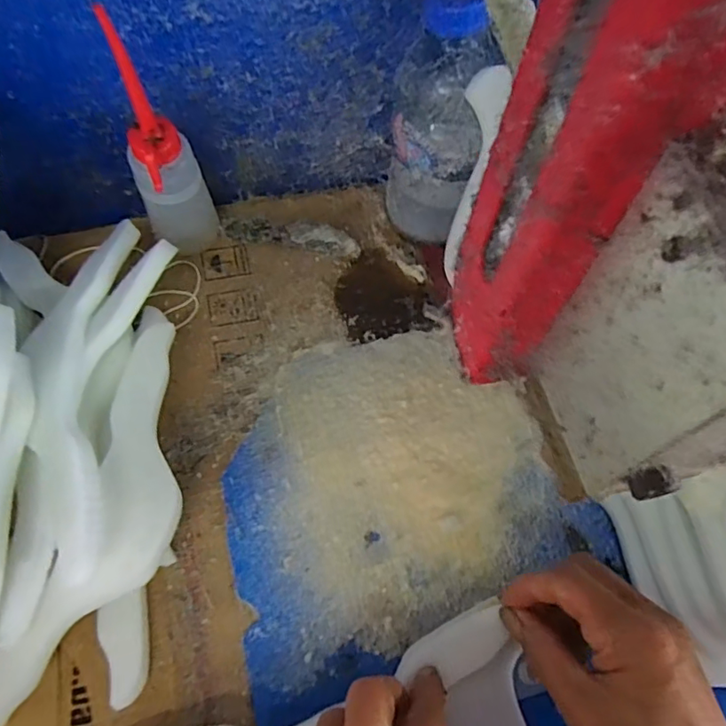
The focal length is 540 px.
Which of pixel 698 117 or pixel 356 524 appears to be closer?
pixel 698 117

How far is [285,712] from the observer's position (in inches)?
12.13

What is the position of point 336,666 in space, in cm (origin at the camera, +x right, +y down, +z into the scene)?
(-1.6, 18.5, 32.1)

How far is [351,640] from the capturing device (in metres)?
0.328

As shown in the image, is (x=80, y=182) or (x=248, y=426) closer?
(x=248, y=426)

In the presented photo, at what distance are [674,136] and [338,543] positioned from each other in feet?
1.039

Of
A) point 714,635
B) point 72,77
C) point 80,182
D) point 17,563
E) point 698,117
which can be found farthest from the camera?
point 80,182

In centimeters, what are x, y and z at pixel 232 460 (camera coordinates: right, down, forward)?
(-9.1, 6.8, 36.9)

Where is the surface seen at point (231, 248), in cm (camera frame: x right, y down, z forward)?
(-11.1, -9.6, 45.3)

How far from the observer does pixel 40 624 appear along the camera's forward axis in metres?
0.282

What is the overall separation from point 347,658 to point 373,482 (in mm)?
110

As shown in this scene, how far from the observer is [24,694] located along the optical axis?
28.7 cm

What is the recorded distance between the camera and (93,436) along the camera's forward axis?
0.336 metres

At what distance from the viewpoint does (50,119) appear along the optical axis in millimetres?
374

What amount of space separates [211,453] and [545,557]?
236 mm

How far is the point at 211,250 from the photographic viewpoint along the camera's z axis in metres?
0.451

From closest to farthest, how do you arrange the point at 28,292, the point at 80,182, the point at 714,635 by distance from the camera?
1. the point at 714,635
2. the point at 28,292
3. the point at 80,182

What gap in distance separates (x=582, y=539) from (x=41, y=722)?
13.80 inches

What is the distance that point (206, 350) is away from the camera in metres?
0.410

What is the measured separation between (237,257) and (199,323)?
6.8cm

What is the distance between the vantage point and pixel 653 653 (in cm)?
24.6

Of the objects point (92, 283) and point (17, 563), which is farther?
point (92, 283)

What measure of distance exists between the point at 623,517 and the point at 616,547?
0.067 ft
